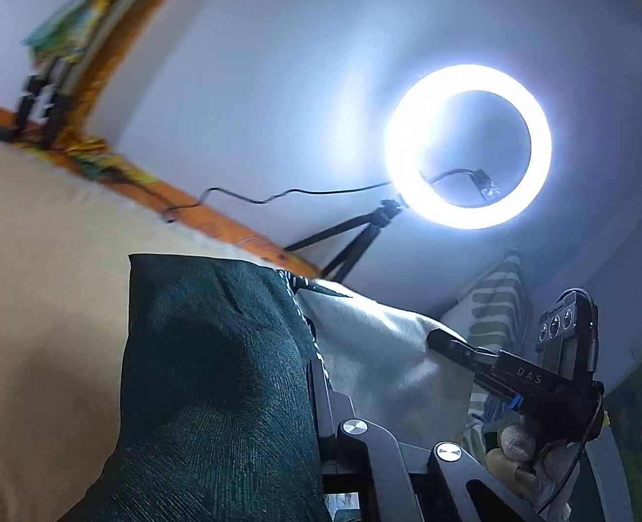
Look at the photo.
Checking the spot at x=55, y=415 against the spot at x=159, y=150, the farther from the camera turns out to be the spot at x=159, y=150.
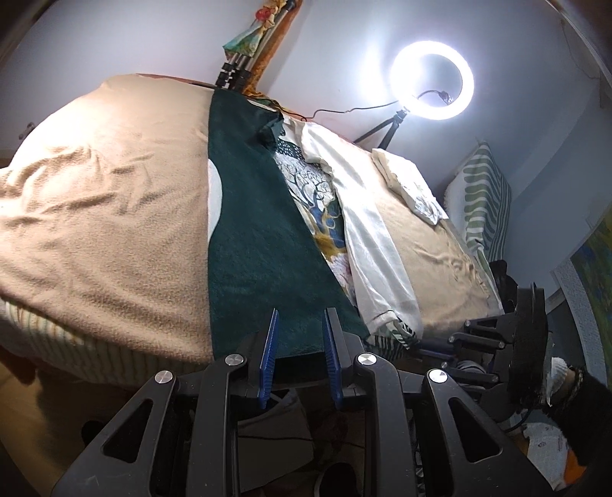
Checking the spot at x=383, y=168 against the spot at x=493, y=202, the farther from the camera turns out to be the spot at x=493, y=202.
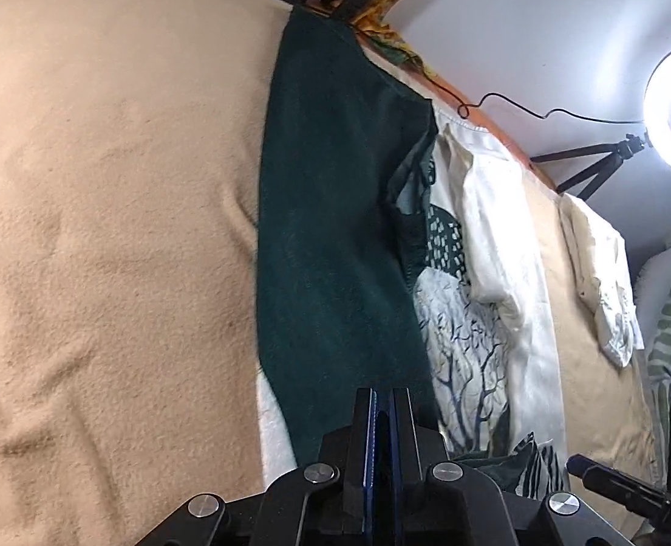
Checking the spot at x=203, y=70 against the spot at x=586, y=169, the farther from the camera turns out to be the spot at x=586, y=169.
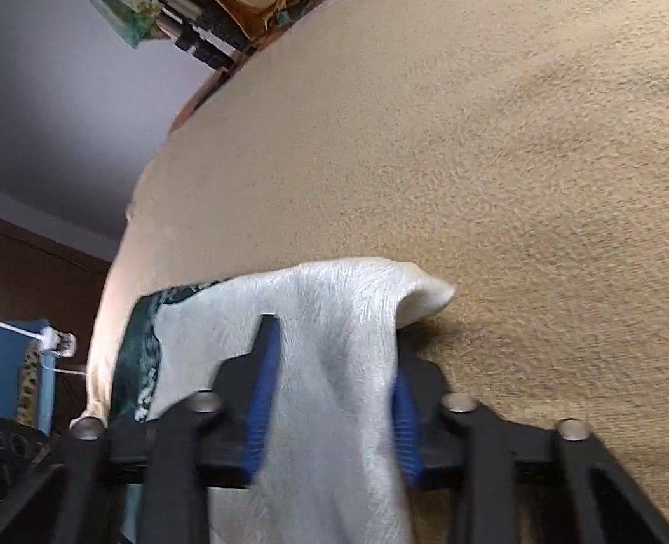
Checking the spot at x=70, y=262 against the spot at x=144, y=209, the farther from the camera turns out to be the spot at x=70, y=262.
